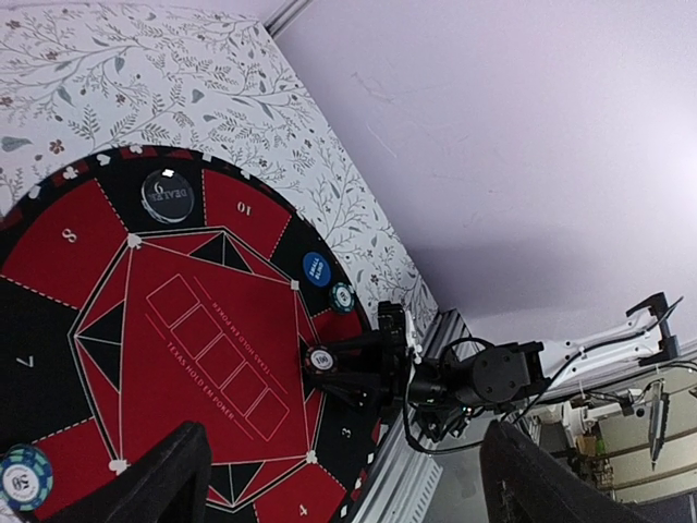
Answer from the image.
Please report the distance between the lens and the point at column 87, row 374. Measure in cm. The point at column 87, row 374 appears at a camera distance of 24 centimetres.
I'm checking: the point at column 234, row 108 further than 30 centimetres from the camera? Yep
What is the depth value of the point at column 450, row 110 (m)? The camera sees the point at column 450, row 110 at a depth of 0.63 metres.
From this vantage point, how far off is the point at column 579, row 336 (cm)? In camera coordinates, the point at column 579, row 336 has a depth of 68 centimetres.
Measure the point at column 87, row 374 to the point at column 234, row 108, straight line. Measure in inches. Going straight from the point at column 87, row 374 to the point at column 234, row 108 covers 16 inches.
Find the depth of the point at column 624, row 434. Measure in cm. The depth of the point at column 624, row 434 is 345 centimetres.
